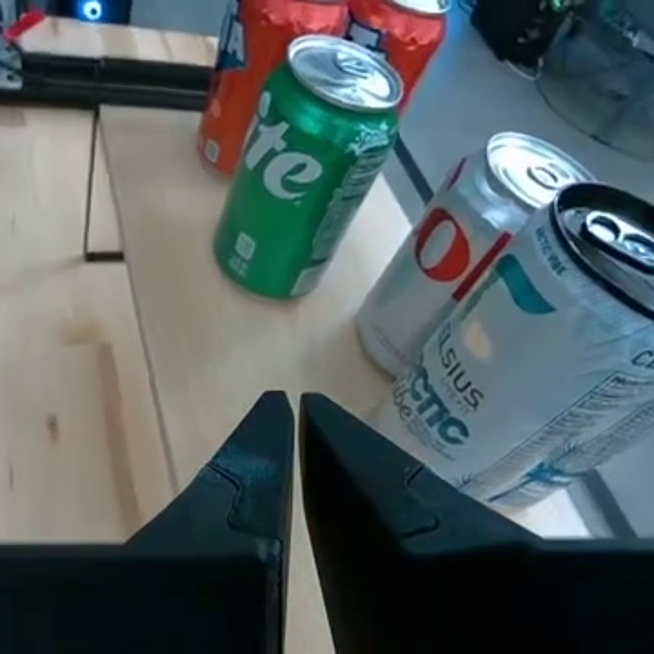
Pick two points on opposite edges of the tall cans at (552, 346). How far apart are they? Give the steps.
Physical size ≈ 5.2 cm
Opposite edges: (482, 287), (626, 409)
Apparent size = sqrt((626 - 482)^2 + (409 - 287)^2) = 189 px
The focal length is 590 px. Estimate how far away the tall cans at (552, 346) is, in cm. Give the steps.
Distance = focal length * physical size / apparent size = 590 * 5.2 / 189 = 16.2 cm
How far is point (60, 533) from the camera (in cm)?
36.0
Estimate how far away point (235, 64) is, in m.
0.322
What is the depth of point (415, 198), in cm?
217.3
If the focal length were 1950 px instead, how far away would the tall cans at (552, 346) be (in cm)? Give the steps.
Distance = focal length * physical size / apparent size = 1950 * 5.2 / 189 = 53.7 cm
